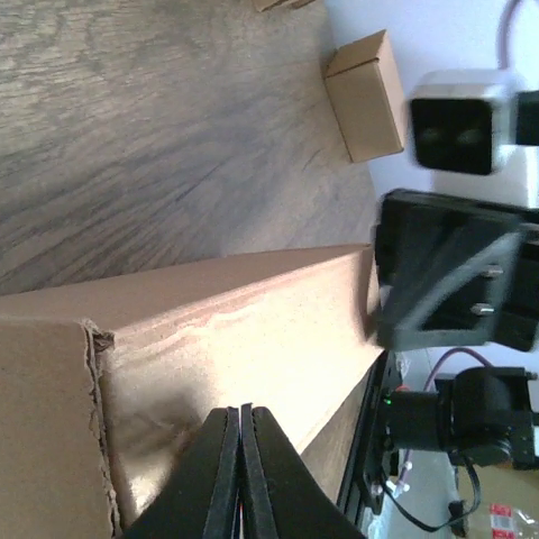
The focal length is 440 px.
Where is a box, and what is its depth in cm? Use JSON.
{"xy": [363, 83], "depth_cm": 47.6}
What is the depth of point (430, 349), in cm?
78.1
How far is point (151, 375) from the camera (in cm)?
8.1
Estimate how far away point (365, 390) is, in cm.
48.5
